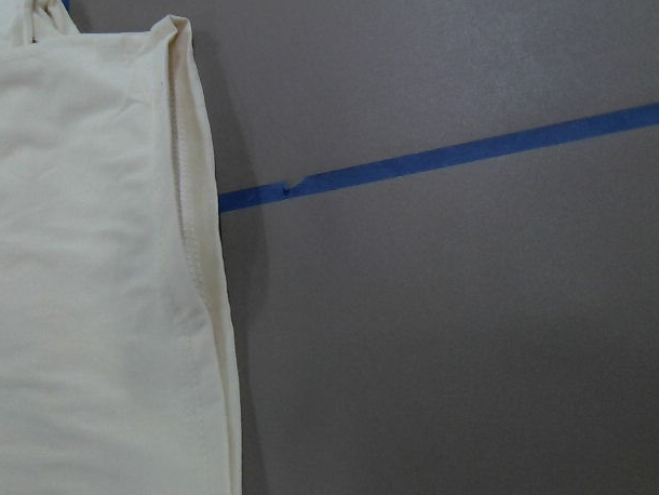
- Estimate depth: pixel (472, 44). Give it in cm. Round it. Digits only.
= 25
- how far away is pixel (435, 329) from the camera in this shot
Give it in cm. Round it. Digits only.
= 22
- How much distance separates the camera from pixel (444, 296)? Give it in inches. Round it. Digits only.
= 9
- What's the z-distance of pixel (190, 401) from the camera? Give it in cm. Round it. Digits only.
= 23
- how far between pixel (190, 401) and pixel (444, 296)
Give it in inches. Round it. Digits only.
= 5
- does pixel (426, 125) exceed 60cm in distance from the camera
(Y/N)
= N
